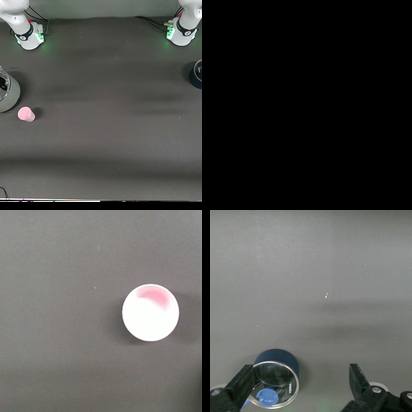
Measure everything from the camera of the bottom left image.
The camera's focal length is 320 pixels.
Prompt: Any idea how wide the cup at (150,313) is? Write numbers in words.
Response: Eight centimetres.

